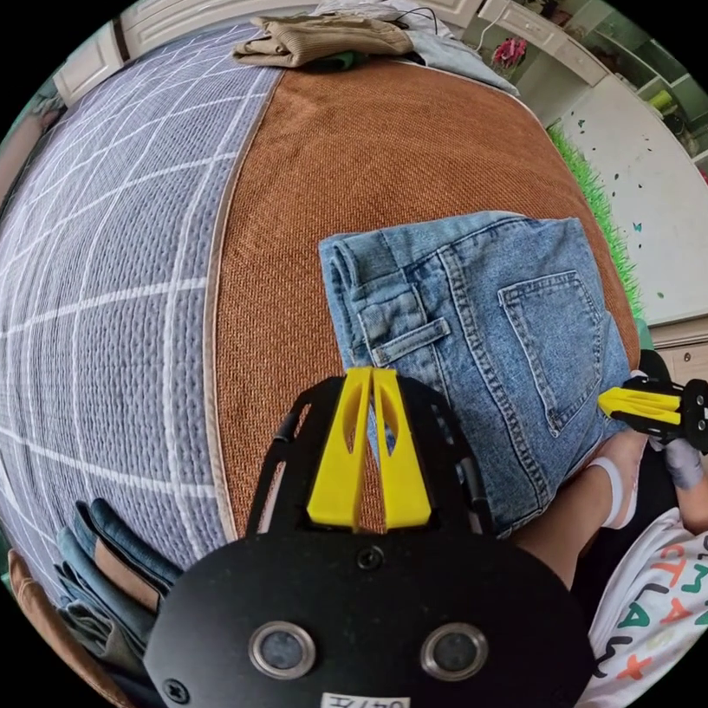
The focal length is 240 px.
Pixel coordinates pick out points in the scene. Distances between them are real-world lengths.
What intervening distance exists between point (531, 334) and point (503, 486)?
26.1cm

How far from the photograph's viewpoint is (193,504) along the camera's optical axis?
0.311 metres

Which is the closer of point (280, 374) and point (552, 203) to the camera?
point (280, 374)

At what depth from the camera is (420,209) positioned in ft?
1.459

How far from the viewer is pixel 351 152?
1.475 ft

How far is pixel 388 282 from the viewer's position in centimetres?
31.5

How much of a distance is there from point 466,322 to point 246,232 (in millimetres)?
415

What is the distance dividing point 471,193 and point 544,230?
0.201 m

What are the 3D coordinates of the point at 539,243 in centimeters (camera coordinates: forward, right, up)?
(34.8, 33.8, 21.3)

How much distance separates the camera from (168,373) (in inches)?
13.72

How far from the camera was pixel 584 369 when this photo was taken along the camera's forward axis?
1.172 ft

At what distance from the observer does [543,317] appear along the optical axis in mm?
369

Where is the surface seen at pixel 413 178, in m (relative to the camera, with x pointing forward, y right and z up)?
(0.460, 0.126, 0.398)

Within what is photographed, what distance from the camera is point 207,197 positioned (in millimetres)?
404

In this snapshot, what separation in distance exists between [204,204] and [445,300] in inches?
19.83

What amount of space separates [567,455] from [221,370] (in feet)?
1.974

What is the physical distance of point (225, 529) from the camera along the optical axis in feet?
1.010

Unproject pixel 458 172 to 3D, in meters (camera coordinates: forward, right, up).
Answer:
(0.476, 0.248, 0.457)

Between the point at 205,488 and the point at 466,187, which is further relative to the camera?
the point at 466,187

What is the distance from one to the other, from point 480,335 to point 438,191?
0.354 metres
